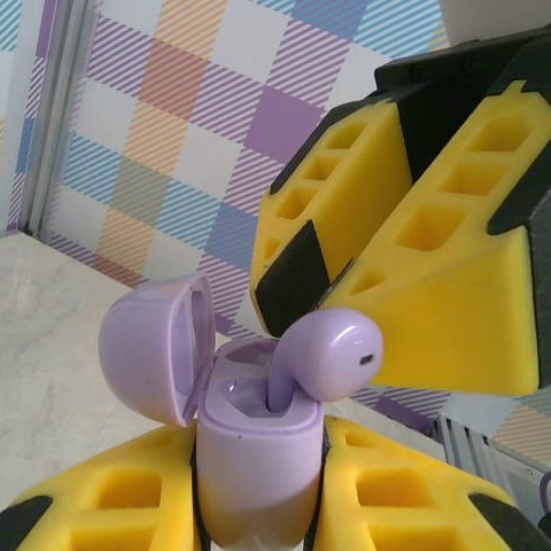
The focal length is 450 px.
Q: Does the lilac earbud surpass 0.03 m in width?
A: No
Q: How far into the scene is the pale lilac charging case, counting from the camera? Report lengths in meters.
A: The depth is 0.062 m.
